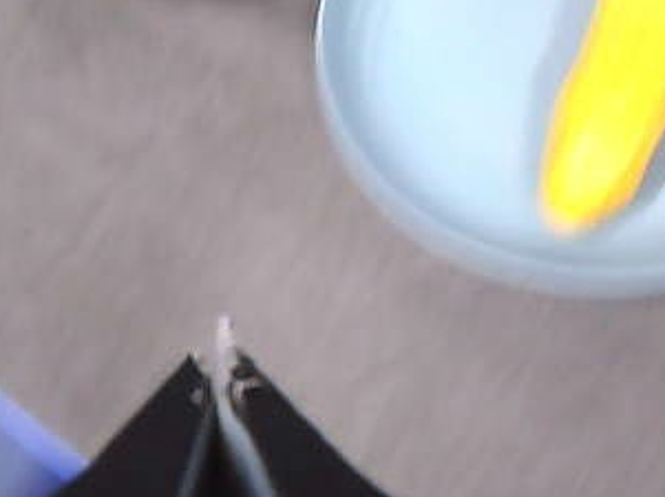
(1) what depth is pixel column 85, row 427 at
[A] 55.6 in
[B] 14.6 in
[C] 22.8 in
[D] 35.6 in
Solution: B
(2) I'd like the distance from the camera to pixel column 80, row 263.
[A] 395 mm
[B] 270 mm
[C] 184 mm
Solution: A
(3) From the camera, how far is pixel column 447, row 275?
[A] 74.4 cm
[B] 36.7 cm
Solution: B
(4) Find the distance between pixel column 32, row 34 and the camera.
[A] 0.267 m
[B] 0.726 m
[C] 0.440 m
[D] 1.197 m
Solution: C
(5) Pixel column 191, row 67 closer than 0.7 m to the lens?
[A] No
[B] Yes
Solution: B
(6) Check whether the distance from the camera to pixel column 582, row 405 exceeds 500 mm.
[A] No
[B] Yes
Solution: A
